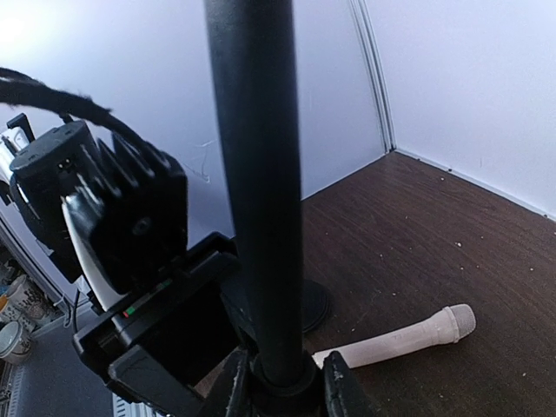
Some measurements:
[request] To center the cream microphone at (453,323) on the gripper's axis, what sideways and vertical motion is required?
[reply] Right by 20.4 cm, then down by 16.1 cm
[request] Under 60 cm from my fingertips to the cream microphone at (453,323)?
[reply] Yes
